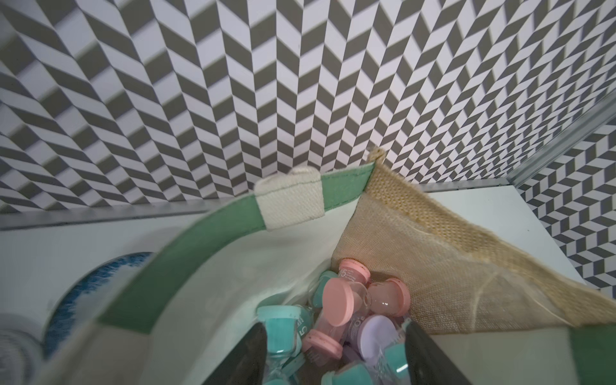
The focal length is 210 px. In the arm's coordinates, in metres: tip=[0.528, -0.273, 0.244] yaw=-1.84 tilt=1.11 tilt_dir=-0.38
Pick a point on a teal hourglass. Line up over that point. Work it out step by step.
Teal hourglass: at (282, 329)
Spot straight below the gripper: (289, 346)
Error right in the picture ≈ -0.009 m
Error up in the picture ≈ 0.012 m
Picture right, in the arm's axes = (cos(yaw), sin(yaw)) = (cos(-1.84), sin(-1.84)) = (-0.266, -0.964)
Picture up, in the arm's axes = (-sin(yaw), cos(yaw)) = (0.964, -0.266)
Move = error right × picture right + error up × picture up = -0.009 × (-0.266, -0.964) + 0.012 × (0.964, -0.266) = (0.014, 0.005) m
Goal = tip + move = (0.528, -0.273) + (0.014, 0.005) = (0.542, -0.268) m
Distance to move = √(0.014² + 0.005²) = 0.015 m
Already lined up (within 0.02 m)? 0.015 < 0.02, so yes
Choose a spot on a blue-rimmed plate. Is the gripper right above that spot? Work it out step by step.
Blue-rimmed plate: at (83, 293)
Spot straight below the gripper: (289, 346)
Error right in the picture ≈ -0.227 m
Error up in the picture ≈ 0.048 m
Picture right, in the arm's axes = (cos(yaw), sin(yaw)) = (cos(-1.84), sin(-1.84)) = (-0.266, -0.964)
Picture up, in the arm's axes = (-sin(yaw), cos(yaw)) = (0.964, -0.266)
Move = error right × picture right + error up × picture up = -0.227 × (-0.266, -0.964) + 0.048 × (0.964, -0.266) = (0.107, 0.206) m
Goal = tip + move = (0.528, -0.273) + (0.107, 0.206) = (0.635, -0.067) m
Distance to move = √(0.107² + 0.206²) = 0.232 m
Lined up (within 0.02 m)? 0.232 ≥ 0.02, so no
